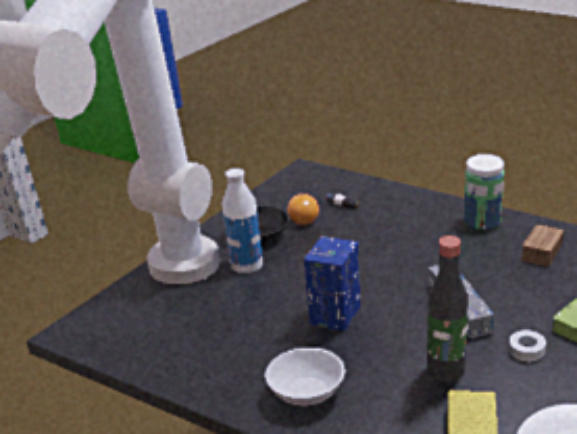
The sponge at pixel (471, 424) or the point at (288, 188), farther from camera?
The point at (288, 188).
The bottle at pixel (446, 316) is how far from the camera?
1.20 m.
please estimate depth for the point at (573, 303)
1.37 m.
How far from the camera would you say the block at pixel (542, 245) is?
1.52 m.
